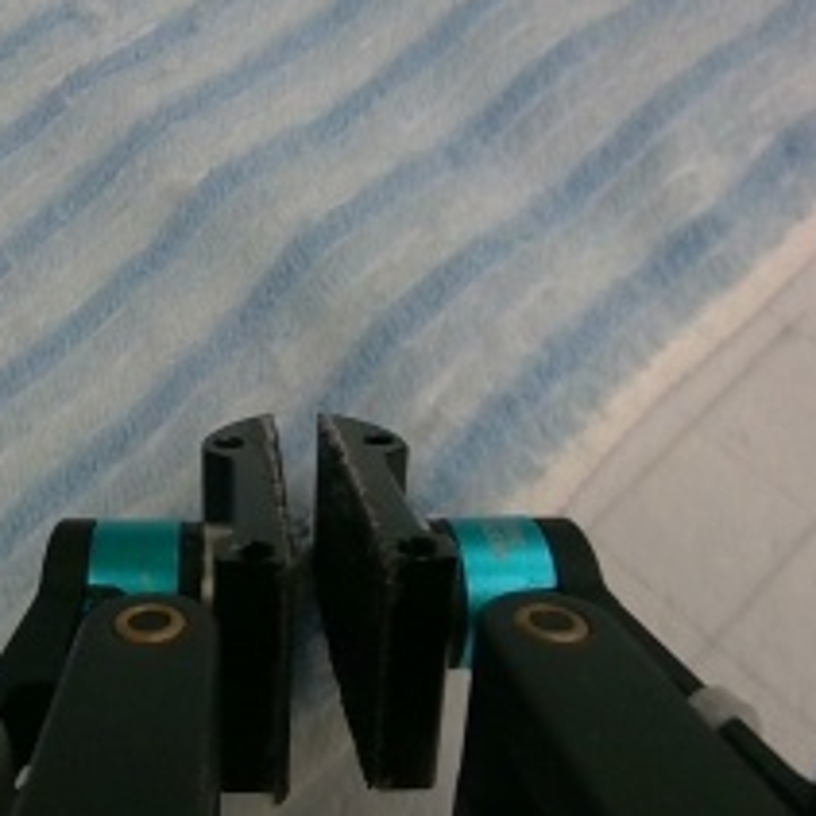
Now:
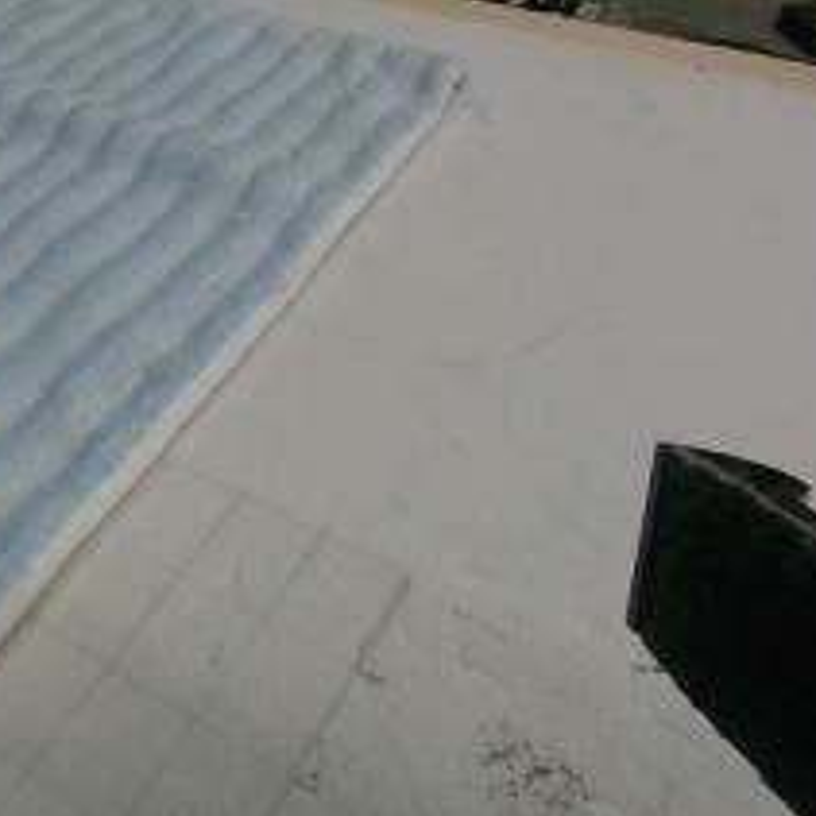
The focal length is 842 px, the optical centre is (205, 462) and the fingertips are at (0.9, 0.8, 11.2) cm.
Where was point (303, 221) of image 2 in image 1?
out of view
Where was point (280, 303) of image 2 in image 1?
out of view
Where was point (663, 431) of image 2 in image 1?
out of view
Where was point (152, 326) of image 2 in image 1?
[790, 59]
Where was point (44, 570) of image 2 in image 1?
[624, 413]
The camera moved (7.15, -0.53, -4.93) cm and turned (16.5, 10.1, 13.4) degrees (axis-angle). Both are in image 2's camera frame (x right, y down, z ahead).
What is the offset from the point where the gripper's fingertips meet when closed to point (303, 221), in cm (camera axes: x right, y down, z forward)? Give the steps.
Match in image 1: out of view, so can't triangulate
Depth ≈ 24.9 cm
Right of the camera = (x - centre x) × depth / focal length = (303 - 205) × 24.9 / 842 = 2.9 cm
Down from the camera = (y - centre y) × depth / focal length = (221 - 462) × 24.9 / 842 = -7.1 cm
From the fingertips = (right, down, depth) - fingertips = (2.9, -7.1, 24.9) - (0.9, 0.8, 11.2) = (2.0, -7.9, 13.7) cm
Would the fingertips close on that exact spot? no
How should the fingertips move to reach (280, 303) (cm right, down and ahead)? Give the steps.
Match in image 1: out of view, so can't triangulate
Depth ≈ 22.5 cm
Right of the camera = (x - centre x) × depth / focal length = (280 - 205) × 22.5 / 842 = 2.0 cm
Down from the camera = (y - centre y) × depth / focal length = (303 - 462) × 22.5 / 842 = -4.2 cm
From the fingertips = (right, down, depth) - fingertips = (2.0, -4.2, 22.5) - (0.9, 0.8, 11.2) = (1.1, -5.0, 11.3) cm
Would the fingertips close on that exact spot? no
